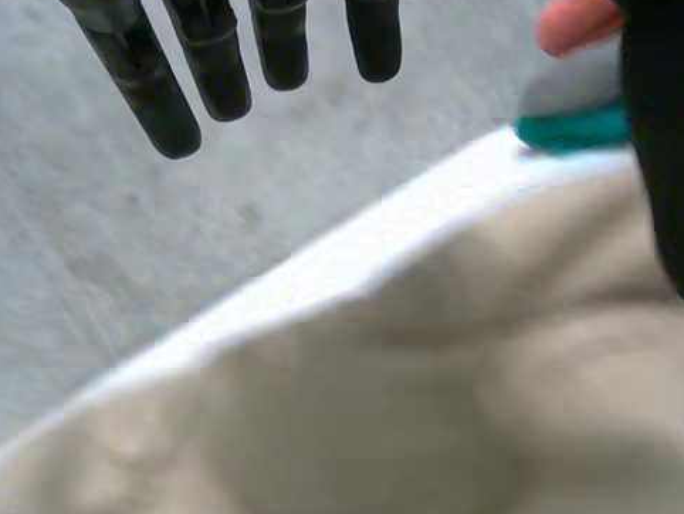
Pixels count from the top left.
**Question:** Please compute the straight-line distance between the spot at [500, 20] and the spot at [530, 134]. Measure in millimetres. Leave out the unit.
**Answer:** 377

**Question:** Please compute the straight-line distance between the spot at [169, 234] and the spot at [318, 222]. Measure in millimetres. Leave out the unit.
**Answer:** 190

**Question:** Please compute the straight-line distance between the spot at [202, 108] and the spot at [100, 267]. Measure in millimetres. Leave out the unit.
**Answer:** 210

**Question:** Estimate how far from the lens the spot at [202, 108] is. Measure in millimetres. Leave out the unit.
**Answer:** 653

**Question:** Compared with the spot at [108, 327], is the spot at [318, 222] farther from the camera?
**Answer:** yes

**Question:** depth from camera for the spot at [169, 234]
Measure in millimetres. Leave out the unit.
**Answer:** 646

